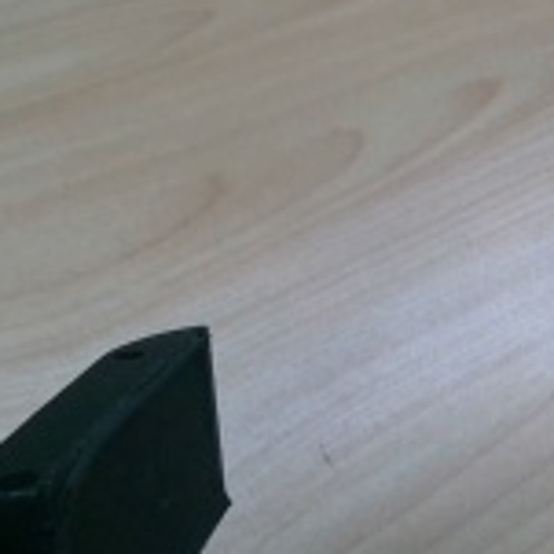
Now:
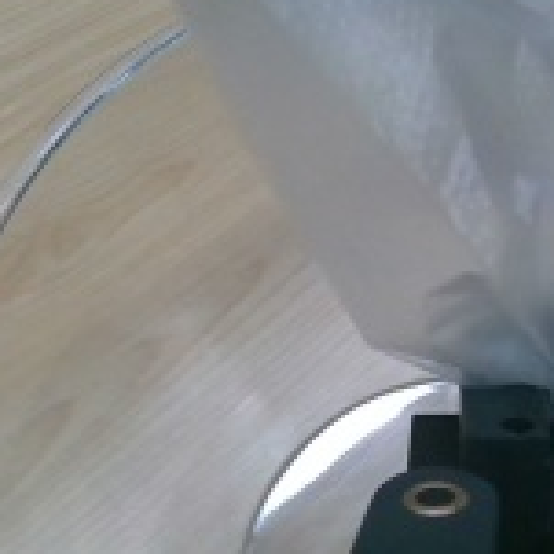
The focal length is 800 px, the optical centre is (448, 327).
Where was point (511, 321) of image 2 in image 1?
out of view
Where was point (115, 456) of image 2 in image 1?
[546, 138]
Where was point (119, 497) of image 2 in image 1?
[550, 174]
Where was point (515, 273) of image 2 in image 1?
out of view
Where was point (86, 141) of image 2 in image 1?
out of view
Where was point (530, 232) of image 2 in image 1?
out of view
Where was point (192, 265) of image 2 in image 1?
out of view
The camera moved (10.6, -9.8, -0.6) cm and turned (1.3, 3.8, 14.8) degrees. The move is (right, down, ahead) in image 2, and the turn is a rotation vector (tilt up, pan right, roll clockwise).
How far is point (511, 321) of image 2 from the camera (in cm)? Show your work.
In image 1: out of view, so can't triangulate
Estimated depth ≈ 10.1 cm
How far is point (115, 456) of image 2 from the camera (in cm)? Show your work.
In image 1: (546, 138)
Lens distortion: small
Corrected for the turn = (546, 138) rotated by (-1.3, -3.8, -14.8) degrees = (444, 146)
Shift in x = 444 - 115 = 329 px
Pixels from centre = 444 - 448 = -4 px
Depth = (focal length * move right - pixels from centre * move ahead) / shift = (800 * 10.6 - (-4) * (-0.6)) / 329 = (8480 - 2.4) / 329 = 8477.6 / 329 = 25.8 cm
